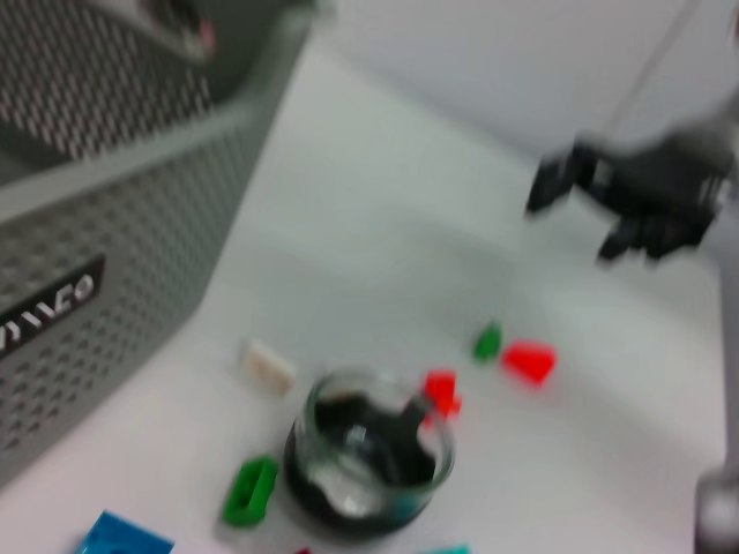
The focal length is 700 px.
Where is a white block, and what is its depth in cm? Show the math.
Pixel: (268, 365)
Opposite edges: (243, 348), (292, 385)
Apparent size = √((292 - 243)² + (385 - 348)²) = 61 px
Real size ≈ 3.5 cm
Distance from the camera = focal length · real size / apparent size = 700 · 3.5 / 61 = 40.2 cm
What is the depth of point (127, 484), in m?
0.311
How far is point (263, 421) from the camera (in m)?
0.367
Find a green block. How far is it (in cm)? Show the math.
Pixel: (252, 491)
Opposite edges: (239, 527), (261, 456)
Apparent size = √((261 - 239)² + (527 - 456)²) = 74 px
Real size ≈ 3.3 cm
Distance from the camera = focal length · real size / apparent size = 700 · 3.3 / 74 = 31.2 cm
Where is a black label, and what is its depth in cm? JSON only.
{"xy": [46, 313], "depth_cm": 23.3}
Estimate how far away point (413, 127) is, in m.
0.776
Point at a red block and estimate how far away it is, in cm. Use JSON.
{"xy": [439, 391], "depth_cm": 41.9}
